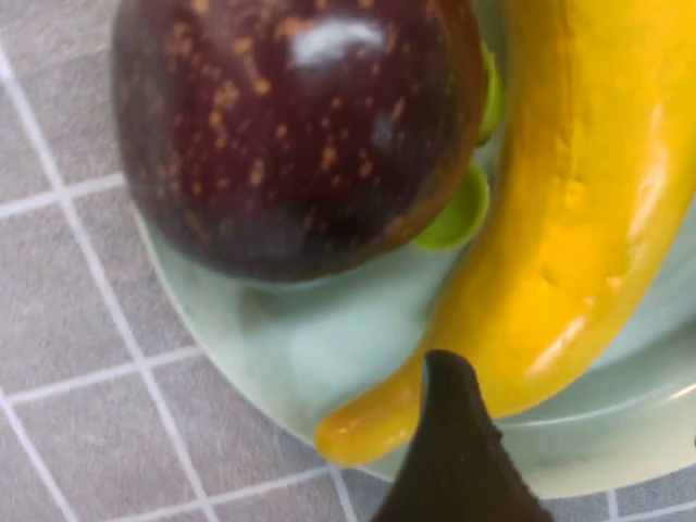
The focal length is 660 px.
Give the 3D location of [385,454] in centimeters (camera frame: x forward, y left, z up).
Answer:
(16.0, -1.0, -4.3)

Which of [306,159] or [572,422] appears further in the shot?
[572,422]

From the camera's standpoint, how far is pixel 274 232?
0.322 ft

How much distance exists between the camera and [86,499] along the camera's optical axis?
194 millimetres

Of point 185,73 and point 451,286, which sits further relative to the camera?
point 451,286

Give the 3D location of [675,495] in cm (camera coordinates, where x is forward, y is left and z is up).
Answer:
(19.7, -9.8, -6.5)

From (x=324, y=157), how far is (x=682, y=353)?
0.13 metres

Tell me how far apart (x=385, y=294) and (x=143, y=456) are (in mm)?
85

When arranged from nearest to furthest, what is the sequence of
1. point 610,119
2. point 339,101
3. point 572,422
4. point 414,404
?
point 339,101, point 610,119, point 414,404, point 572,422

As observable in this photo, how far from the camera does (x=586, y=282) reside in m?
0.13

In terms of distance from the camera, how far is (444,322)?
15.2 cm

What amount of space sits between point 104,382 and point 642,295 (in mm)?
133

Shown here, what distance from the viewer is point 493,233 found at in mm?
140

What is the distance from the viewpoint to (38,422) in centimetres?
18.2

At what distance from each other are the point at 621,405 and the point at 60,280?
0.486 ft

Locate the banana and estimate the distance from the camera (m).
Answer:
(566,216), 0.125 m

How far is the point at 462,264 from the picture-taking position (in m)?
0.15

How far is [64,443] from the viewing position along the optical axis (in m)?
0.18
